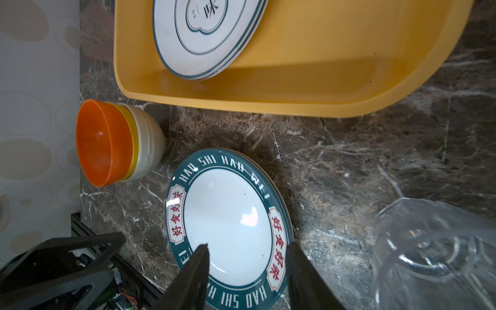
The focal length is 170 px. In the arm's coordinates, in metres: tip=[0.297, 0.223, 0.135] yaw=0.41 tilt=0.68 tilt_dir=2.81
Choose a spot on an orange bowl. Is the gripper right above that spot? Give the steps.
Orange bowl: pixel (104, 140)
Where the gripper would land: (301, 197)
Gap right in the picture ≈ -0.292 m
Gap up in the picture ≈ 0.067 m
Picture right, in the arm's axes = (cos(yaw), sin(yaw)) = (cos(0.41), sin(0.41)) = (0.917, 0.399)
Picture up, in the arm's axes = (-sin(yaw), cos(yaw)) = (-0.399, 0.917)
Move = gap right · picture right + gap up · picture up = -0.292 · (0.917, 0.399) + 0.067 · (-0.399, 0.917) = (-0.294, -0.055) m
New position = tip + move = (0.297, 0.223) + (-0.294, -0.055) = (0.003, 0.168) m
Length of the move = √((-0.294)² + (-0.055)²) = 0.299 m
Lined up (within 0.02 m)? 0.299 ≥ 0.02, so no
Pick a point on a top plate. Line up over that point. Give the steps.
Top plate: pixel (226, 207)
Where the gripper would land: (301, 197)
Gap right in the picture ≈ -0.097 m
Gap up in the picture ≈ -0.022 m
Picture right, in the arm's axes = (cos(yaw), sin(yaw)) = (cos(0.41), sin(0.41)) = (0.917, 0.399)
Picture up, in the arm's axes = (-sin(yaw), cos(yaw)) = (-0.399, 0.917)
Move = gap right · picture right + gap up · picture up = -0.097 · (0.917, 0.399) + (-0.022) · (-0.399, 0.917) = (-0.080, -0.059) m
New position = tip + move = (0.297, 0.223) + (-0.080, -0.059) = (0.217, 0.164) m
Length of the move = √((-0.080)² + (-0.059)²) = 0.099 m
Lined up before the move (within 0.02 m)? 0.099 ≥ 0.02, so no
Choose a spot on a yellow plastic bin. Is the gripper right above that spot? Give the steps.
Yellow plastic bin: pixel (333, 58)
Where the gripper would land: (301, 197)
Gap right in the picture ≈ 0.033 m
Gap up in the picture ≈ 0.136 m
Picture right, in the arm's axes = (cos(yaw), sin(yaw)) = (cos(0.41), sin(0.41)) = (0.917, 0.399)
Picture up, in the arm's axes = (-sin(yaw), cos(yaw)) = (-0.399, 0.917)
Move = gap right · picture right + gap up · picture up = 0.033 · (0.917, 0.399) + 0.136 · (-0.399, 0.917) = (-0.024, 0.138) m
New position = tip + move = (0.297, 0.223) + (-0.024, 0.138) = (0.273, 0.361) m
Length of the move = √((-0.024)² + 0.138²) = 0.140 m
Lined up (within 0.02 m)? 0.140 ≥ 0.02, so no
